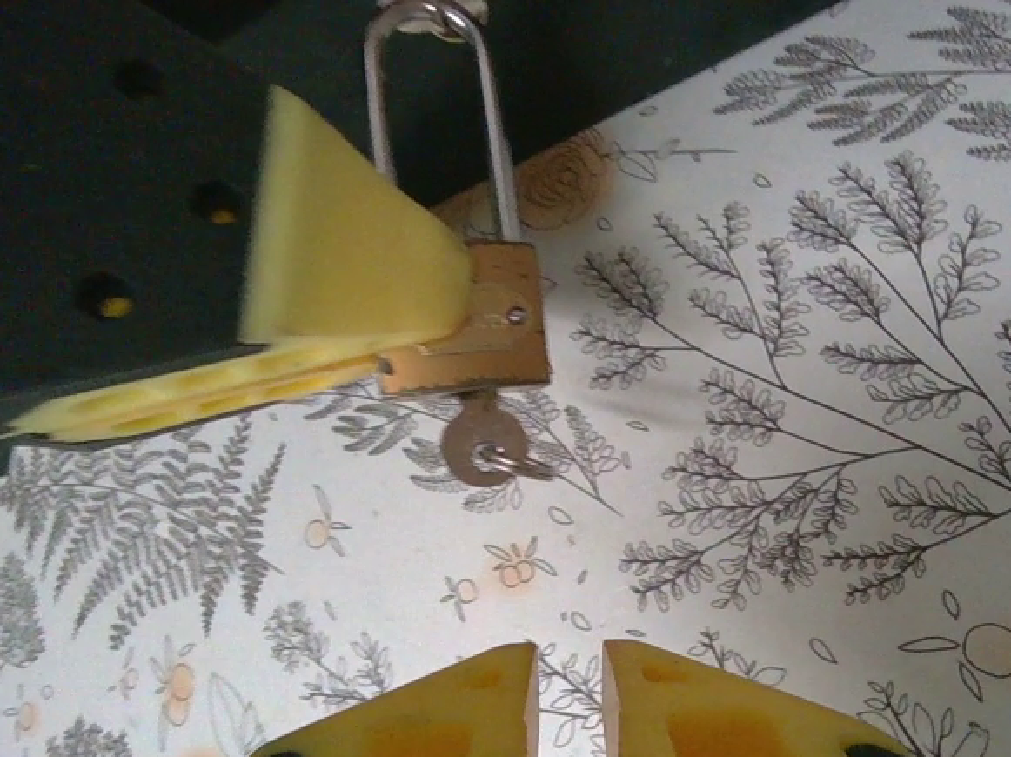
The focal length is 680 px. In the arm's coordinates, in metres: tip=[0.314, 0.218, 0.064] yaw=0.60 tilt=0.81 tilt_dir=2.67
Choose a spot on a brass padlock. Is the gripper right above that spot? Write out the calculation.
Brass padlock: at (493, 321)
Going straight down, the gripper lands at: (682, 645)
Offset right in the image ≈ -0.015 m
Offset up in the image ≈ 0.056 m
Image right, in the arm's axes = (cos(yaw), sin(yaw)) = (cos(0.60), sin(0.60)) = (0.825, 0.565)
Image up, in the arm's axes = (-sin(yaw), cos(yaw)) = (-0.565, 0.825)
Move = offset right × image right + offset up × image up = -0.015 × (0.825, 0.565) + 0.056 × (-0.565, 0.825) = (-0.044, 0.038) m
Target = tip + move = (0.314, 0.218) + (-0.044, 0.038) = (0.270, 0.256) m
Distance to move = √((-0.044)² + 0.038²) = 0.058 m
Lined up (within 0.02 m)? 0.058 ≥ 0.02, so no
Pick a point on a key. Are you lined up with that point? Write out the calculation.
Key: at (477, 442)
Going straight down, the gripper lands at: (682, 645)
Offset right in the image ≈ -0.021 m
Offset up in the image ≈ 0.036 m
Image right, in the arm's axes = (cos(yaw), sin(yaw)) = (cos(0.60), sin(0.60)) = (0.825, 0.565)
Image up, in the arm's axes = (-sin(yaw), cos(yaw)) = (-0.565, 0.825)
Move = offset right × image right + offset up × image up = -0.021 × (0.825, 0.565) + 0.036 × (-0.565, 0.825) = (-0.038, 0.018) m
Target = tip + move = (0.314, 0.218) + (-0.038, 0.018) = (0.276, 0.236) m
Distance to move = √((-0.038)² + 0.018²) = 0.042 m
Lined up (within 0.02 m)? 0.042 ≥ 0.02, so no
